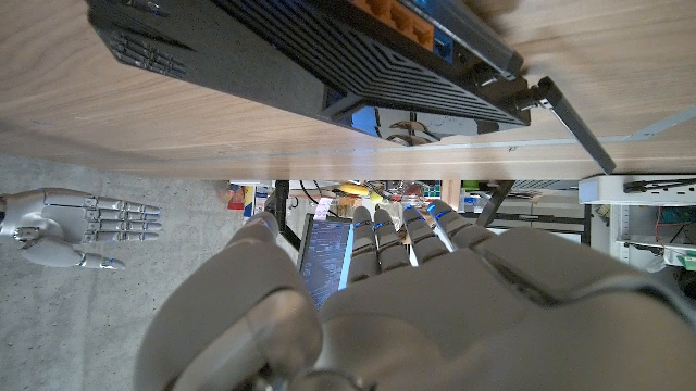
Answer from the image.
<question>So is the router near x=315, y=65 further from the camera than 30 centimeters, would you say? Reply YES or NO.</question>
<answer>NO</answer>
<question>Range to the point at x=356, y=96?</question>
<answer>15.0 centimeters</answer>
<question>Q: distance between the router near x=315, y=65 and the point at x=318, y=75?</question>
<answer>0.8 centimeters</answer>
<question>Check if the point at x=101, y=187 is closer to camera than the point at x=318, y=75. Reply YES or NO.</question>
<answer>NO</answer>
<question>How much distance lies between the point at x=101, y=187 and the point at x=283, y=35, point to point?</question>
<answer>109.5 centimeters</answer>
